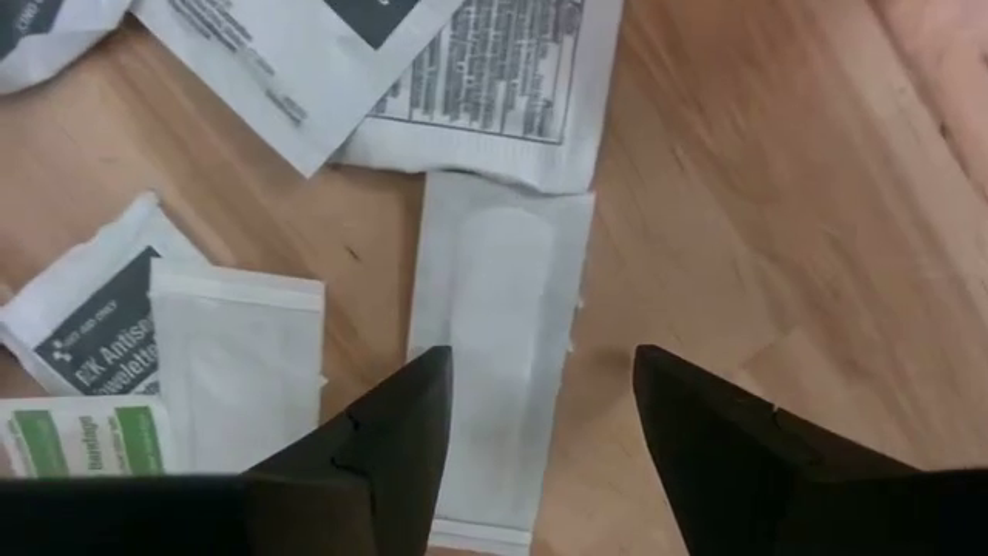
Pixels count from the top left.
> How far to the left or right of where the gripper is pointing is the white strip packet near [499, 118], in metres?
0.011 m to the left, approximately.
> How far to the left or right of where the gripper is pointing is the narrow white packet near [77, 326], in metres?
0.103 m to the left, approximately.
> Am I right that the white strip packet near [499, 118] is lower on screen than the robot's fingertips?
No.
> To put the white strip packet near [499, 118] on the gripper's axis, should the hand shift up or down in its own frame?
In the gripper's own frame, pointing straight at the white strip packet near [499, 118] requires the gripper to move up.
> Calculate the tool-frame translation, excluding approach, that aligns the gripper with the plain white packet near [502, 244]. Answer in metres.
It's 0.011 m to the left and 0.025 m up.
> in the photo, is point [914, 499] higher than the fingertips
No.
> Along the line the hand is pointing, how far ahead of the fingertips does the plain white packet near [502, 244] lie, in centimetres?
Around 0.6 cm to go.
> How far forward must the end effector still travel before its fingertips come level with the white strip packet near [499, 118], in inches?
0.4 in in the pointing direction.
